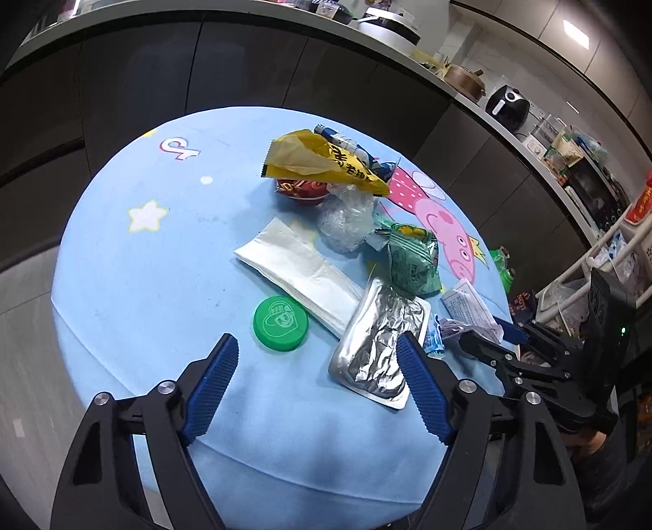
<question>How far is the blue bench at <143, 285> from me, looking through this camera, in inches? Digits only.</question>
<answer>5.6</answer>
<question>Compute the norm of the vector from the spot at pixel <418, 422> to the blue bench at <143, 285>. Report lengths in inches. Digits only.</question>
<answer>8.8</answer>
<question>Depth-wise, which is further back, the spot at pixel <172, 330> or the spot at pixel <322, 284>?</question>
<answer>spot at pixel <322, 284></answer>
<question>Quick one: depth of the spot at pixel <508, 241>, in inches? Digits only.</question>
<answer>43.1</answer>
<question>I want to know how far the spot at pixel <418, 422> is from the camera. Report lengths in inches. Digits only.</question>
<answer>6.1</answer>
